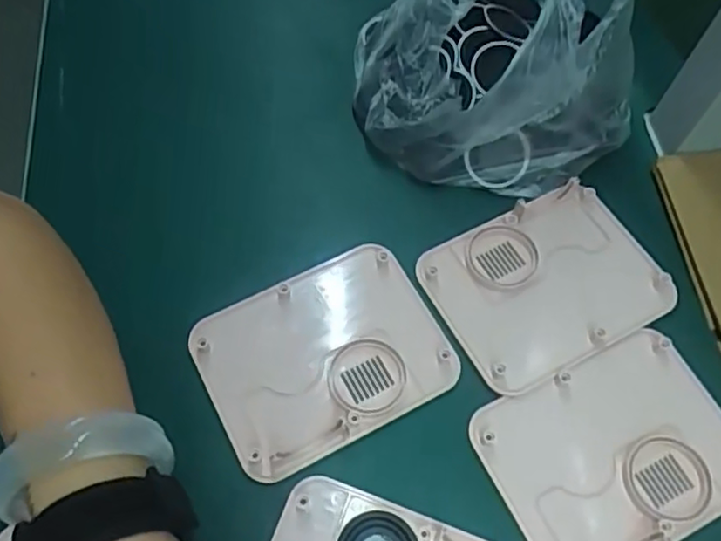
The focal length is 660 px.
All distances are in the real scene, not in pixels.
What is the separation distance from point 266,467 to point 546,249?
0.202m

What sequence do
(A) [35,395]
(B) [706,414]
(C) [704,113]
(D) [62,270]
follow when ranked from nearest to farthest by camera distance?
(A) [35,395] → (D) [62,270] → (B) [706,414] → (C) [704,113]

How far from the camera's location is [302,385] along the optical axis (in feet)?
1.154

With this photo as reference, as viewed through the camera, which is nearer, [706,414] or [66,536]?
[66,536]

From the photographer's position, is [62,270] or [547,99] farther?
[547,99]

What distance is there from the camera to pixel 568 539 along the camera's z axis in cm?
31.9

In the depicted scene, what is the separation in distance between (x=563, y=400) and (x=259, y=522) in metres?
0.168

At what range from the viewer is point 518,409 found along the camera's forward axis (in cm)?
34.8

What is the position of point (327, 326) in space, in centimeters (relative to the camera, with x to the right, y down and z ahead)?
(-1.8, 3.1, 36.7)

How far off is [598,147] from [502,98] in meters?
0.074

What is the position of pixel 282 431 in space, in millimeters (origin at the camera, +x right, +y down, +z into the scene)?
(-40, 82, 336)

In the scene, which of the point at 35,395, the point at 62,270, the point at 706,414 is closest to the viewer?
the point at 35,395

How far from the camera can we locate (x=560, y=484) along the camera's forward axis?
0.333 metres

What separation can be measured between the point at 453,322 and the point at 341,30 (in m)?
0.295

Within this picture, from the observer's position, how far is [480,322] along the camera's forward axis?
36.5cm

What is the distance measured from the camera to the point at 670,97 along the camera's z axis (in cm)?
42.2

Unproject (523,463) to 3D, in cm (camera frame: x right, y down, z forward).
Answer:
(8.2, 9.7, 33.6)

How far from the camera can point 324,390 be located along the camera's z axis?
35.1 centimetres

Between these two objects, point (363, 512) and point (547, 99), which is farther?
point (547, 99)

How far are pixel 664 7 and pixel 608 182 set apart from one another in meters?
0.103

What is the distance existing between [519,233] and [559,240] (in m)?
0.024

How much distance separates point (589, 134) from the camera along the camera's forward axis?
0.390 meters

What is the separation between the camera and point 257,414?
1.117 feet
